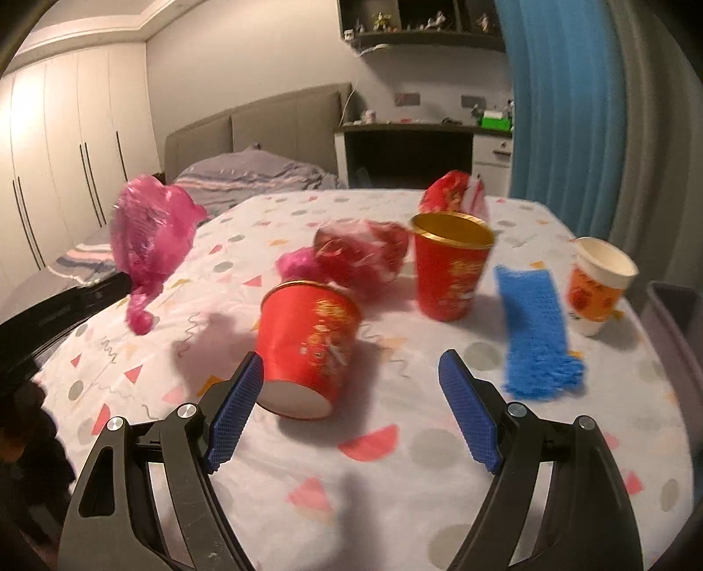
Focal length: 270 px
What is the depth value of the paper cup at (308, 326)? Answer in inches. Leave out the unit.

6.7

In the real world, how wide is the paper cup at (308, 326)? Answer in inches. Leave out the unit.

2.4

